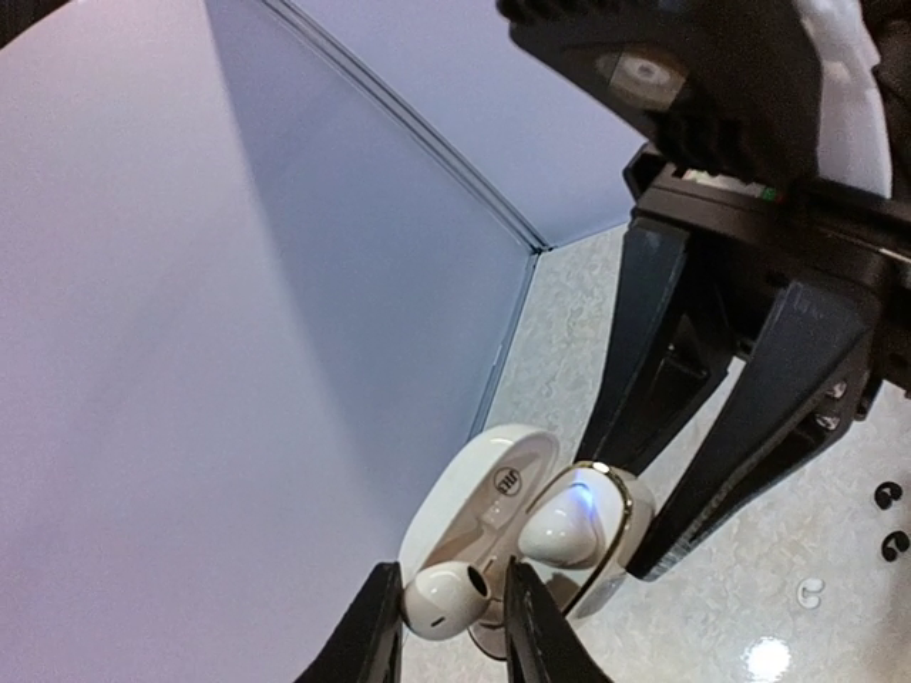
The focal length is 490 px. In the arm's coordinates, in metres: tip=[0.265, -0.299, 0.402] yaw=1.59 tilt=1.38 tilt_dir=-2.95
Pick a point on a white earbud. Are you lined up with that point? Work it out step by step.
White earbud: at (447, 596)
Spot straight below the gripper: (452, 585)
Gap right in the picture: about 0.003 m
Gap up in the picture: about -0.005 m
Picture right, in the arm's axes = (cos(yaw), sin(yaw)) = (cos(1.59), sin(1.59)) = (-0.019, 1.000)
Picture up, in the arm's axes = (-sin(yaw), cos(yaw)) = (-1.000, -0.019)
Move = gap right * picture right + gap up * picture up = 0.003 * (-0.019, 1.000) + (-0.005) * (-1.000, -0.019) = (0.005, 0.003) m
New position = tip + move = (0.265, -0.299) + (0.005, 0.003) = (0.270, -0.296) m
Length of the move = sqrt(0.005^2 + 0.003^2) = 0.006 m
Lined up (within 0.02 m)? 0.006 < 0.02, so yes
